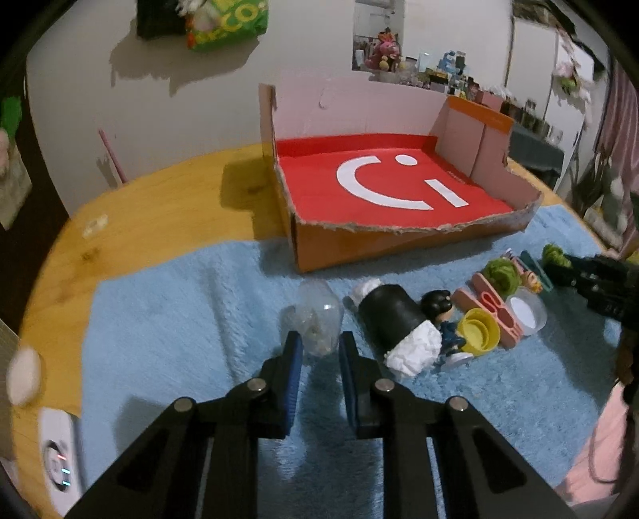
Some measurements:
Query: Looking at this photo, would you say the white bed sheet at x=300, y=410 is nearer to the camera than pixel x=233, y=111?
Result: No white bed sheet in view.
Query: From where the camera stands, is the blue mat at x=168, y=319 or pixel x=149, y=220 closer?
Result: The blue mat at x=168, y=319.
